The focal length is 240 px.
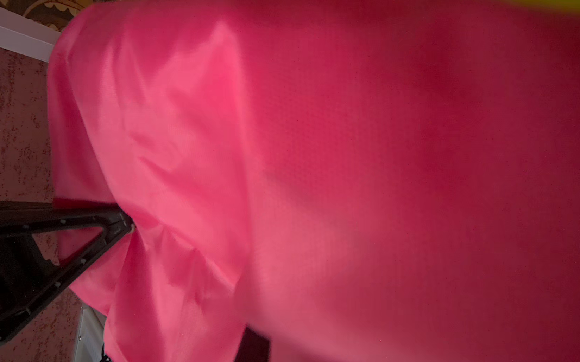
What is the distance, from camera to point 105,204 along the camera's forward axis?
0.150 meters

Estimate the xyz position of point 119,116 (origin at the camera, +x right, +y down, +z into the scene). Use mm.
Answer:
(-71, -25, 93)

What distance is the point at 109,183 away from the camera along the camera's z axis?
0.138 m

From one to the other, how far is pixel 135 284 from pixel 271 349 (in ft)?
0.418

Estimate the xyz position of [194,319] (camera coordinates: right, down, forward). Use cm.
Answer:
(-5.1, 6.8, 12.6)

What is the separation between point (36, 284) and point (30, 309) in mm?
13

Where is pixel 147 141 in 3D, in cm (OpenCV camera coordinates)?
(-5.7, -1.5, 9.1)

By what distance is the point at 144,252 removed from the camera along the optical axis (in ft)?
0.495

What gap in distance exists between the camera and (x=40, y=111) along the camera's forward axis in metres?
0.465

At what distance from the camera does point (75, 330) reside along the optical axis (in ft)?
2.049

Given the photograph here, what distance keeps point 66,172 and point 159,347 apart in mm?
114

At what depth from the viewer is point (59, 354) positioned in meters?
0.607

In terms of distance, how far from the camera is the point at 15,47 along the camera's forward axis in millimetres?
331

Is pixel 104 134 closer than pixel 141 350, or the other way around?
pixel 104 134

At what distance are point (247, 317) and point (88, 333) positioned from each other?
2.607 ft

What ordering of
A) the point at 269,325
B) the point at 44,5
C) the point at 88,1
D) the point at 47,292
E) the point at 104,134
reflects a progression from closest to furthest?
the point at 269,325
the point at 104,134
the point at 47,292
the point at 44,5
the point at 88,1

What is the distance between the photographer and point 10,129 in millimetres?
436

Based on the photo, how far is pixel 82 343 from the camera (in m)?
0.611

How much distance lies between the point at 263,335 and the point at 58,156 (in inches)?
6.26

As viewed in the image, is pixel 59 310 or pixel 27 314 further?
pixel 59 310

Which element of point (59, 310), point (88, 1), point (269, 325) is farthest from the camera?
point (59, 310)

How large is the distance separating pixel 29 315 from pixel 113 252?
0.046m

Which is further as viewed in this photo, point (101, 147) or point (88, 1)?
point (88, 1)
